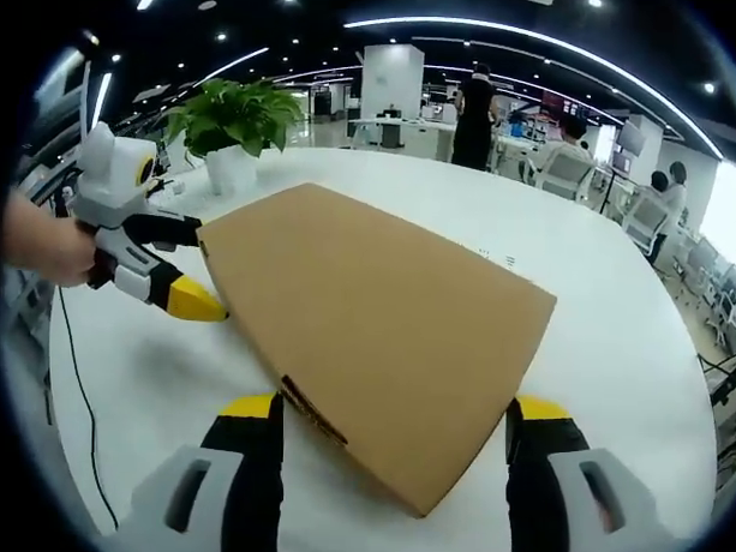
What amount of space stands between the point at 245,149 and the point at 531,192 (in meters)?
0.79

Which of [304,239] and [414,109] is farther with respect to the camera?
[414,109]

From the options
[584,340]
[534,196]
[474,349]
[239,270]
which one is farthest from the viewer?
[534,196]

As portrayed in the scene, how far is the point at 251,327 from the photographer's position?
0.12 m

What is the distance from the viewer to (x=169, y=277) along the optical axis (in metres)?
0.13

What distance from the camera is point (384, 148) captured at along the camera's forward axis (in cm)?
420.8

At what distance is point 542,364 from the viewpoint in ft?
0.63

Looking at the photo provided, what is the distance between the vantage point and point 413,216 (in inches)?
16.79

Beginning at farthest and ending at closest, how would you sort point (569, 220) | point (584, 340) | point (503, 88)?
point (503, 88) → point (569, 220) → point (584, 340)

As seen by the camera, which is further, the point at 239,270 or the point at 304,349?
the point at 239,270

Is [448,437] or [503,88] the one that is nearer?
[448,437]

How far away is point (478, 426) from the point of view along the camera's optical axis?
76 mm

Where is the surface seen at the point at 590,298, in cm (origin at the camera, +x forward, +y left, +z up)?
(26.1, -32.0, -2.9)

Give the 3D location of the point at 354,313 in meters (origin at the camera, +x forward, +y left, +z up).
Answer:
(0.119, 0.006, -0.018)

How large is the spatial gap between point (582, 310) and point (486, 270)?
0.24 m

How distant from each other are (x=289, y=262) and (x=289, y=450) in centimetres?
13.3

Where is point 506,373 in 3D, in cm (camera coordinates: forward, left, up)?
(8.9, -5.7, -4.1)

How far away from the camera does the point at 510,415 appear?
0.08 m

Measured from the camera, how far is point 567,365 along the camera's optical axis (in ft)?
0.61

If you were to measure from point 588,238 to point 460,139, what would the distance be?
219.1 centimetres

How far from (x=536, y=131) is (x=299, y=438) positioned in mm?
5917

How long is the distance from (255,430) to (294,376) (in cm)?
2.9

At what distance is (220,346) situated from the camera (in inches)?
8.31
